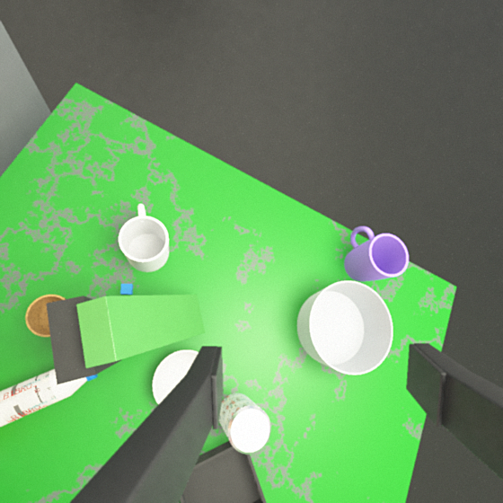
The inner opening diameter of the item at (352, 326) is 0.16 m.
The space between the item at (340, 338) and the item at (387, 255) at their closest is 0.03 m.
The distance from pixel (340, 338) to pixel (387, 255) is 0.20 m.
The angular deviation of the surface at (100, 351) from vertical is 62°.
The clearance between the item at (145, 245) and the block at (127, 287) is 0.03 m.
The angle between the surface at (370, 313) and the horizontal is 84°.
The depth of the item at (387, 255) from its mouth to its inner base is 0.10 m.
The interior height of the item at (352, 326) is 0.08 m.
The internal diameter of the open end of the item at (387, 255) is 0.08 m.
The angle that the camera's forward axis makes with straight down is 19°.
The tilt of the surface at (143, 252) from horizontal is 0°.
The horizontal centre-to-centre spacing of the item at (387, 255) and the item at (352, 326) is 0.15 m.
